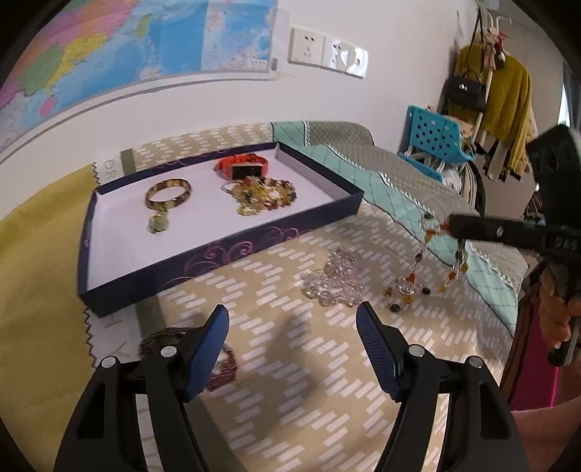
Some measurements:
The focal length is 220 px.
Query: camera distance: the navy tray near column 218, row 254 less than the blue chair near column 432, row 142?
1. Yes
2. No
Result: 1.
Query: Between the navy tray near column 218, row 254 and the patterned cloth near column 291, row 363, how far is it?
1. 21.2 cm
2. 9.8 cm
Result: 2.
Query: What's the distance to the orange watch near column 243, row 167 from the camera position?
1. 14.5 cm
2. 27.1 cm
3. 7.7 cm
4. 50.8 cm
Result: 2.
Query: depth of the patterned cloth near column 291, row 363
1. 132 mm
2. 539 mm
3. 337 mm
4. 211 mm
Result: 1.
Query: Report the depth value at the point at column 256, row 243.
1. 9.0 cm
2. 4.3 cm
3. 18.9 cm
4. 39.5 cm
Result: 3.
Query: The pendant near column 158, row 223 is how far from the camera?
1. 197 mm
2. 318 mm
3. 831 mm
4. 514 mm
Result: 1.
